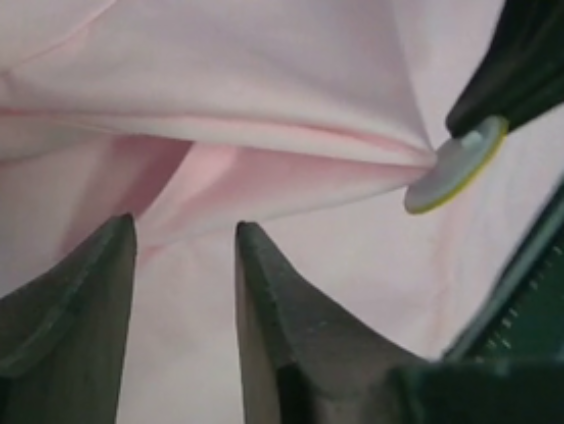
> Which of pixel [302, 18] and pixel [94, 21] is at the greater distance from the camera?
pixel [302, 18]
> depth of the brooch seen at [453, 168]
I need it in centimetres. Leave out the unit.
22.5
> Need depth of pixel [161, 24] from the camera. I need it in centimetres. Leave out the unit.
25.7
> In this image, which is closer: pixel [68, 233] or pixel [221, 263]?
pixel [68, 233]
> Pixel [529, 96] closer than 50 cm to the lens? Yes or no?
yes
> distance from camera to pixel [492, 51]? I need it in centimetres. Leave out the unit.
23.1
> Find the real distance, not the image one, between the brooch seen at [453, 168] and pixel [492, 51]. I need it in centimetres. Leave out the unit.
4.4
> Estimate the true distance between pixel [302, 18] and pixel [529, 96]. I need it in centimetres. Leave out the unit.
14.2
